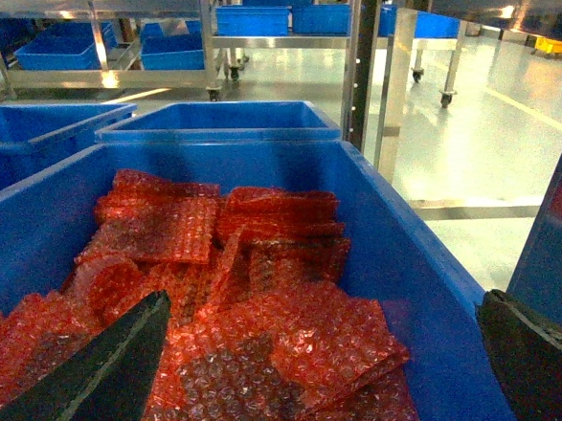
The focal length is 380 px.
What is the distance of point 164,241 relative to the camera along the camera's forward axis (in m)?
0.403

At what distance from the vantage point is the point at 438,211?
0.916m

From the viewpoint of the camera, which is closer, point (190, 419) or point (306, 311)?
point (190, 419)

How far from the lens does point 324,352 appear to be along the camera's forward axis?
0.246 meters

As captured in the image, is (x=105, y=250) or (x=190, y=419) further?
(x=105, y=250)

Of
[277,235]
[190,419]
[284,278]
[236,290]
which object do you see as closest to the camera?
[190,419]

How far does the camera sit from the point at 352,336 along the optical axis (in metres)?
0.255

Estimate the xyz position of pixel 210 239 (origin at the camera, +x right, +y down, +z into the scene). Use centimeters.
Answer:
(-7.5, 3.1, 40.8)

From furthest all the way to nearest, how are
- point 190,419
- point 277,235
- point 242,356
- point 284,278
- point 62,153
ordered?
point 62,153
point 277,235
point 284,278
point 242,356
point 190,419

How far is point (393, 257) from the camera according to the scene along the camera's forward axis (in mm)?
291

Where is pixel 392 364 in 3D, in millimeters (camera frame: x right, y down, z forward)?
(72, 99, 244)

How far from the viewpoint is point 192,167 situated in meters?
0.536

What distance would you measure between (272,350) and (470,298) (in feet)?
0.426

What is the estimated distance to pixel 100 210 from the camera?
468 millimetres

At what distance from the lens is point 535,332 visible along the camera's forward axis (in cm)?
8.1

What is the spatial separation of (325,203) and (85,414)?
412mm

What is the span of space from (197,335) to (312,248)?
0.201 meters

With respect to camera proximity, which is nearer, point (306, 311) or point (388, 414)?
point (388, 414)

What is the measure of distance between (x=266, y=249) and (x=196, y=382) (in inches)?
8.33

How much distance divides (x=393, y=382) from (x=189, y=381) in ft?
0.430

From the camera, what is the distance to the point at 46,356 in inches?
9.42

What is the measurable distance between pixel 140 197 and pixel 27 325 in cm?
24.5

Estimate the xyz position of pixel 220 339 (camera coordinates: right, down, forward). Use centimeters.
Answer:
(-4.3, 9.1, 26.9)
